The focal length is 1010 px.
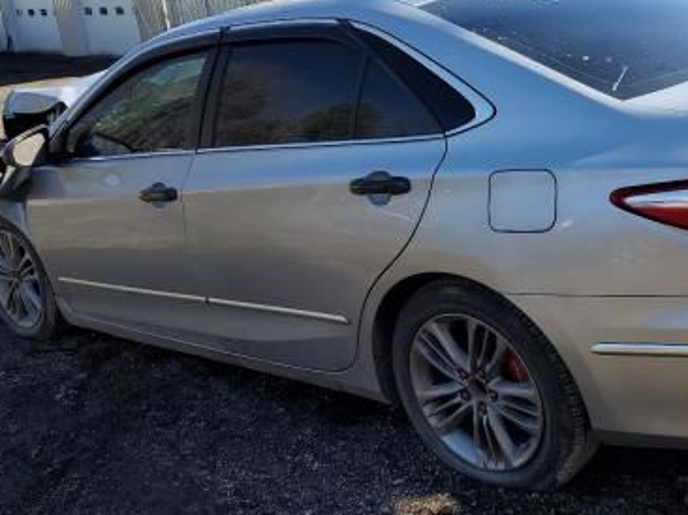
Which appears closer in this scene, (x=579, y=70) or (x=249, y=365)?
(x=579, y=70)

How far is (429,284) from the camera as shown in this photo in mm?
3145

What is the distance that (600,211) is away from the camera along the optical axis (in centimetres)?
262

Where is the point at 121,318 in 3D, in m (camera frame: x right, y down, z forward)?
(-0.97, 0.27, 4.59)

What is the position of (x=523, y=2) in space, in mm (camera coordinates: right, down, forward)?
(612, -871, 3401)

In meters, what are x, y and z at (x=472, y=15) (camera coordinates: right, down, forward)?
(0.42, -0.79, 3.28)

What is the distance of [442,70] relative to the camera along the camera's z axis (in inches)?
122

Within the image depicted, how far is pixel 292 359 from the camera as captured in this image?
3761mm

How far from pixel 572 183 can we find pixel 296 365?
147 centimetres

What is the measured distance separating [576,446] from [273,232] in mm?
1277

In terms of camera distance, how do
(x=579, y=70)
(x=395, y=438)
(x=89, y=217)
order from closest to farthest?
1. (x=579, y=70)
2. (x=395, y=438)
3. (x=89, y=217)

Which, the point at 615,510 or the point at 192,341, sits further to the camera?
the point at 192,341

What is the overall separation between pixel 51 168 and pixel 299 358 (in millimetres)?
1739

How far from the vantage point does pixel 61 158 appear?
470 cm

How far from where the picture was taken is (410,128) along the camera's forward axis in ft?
10.4

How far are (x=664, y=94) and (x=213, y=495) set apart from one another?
2037mm

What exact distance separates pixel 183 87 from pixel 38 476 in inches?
62.3

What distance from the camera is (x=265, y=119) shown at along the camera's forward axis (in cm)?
368

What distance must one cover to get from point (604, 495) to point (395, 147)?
4.14 feet

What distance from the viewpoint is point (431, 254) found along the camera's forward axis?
3.02 m

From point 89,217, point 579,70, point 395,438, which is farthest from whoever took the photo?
point 89,217

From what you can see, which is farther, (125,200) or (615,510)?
(125,200)

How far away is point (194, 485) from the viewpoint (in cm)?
369
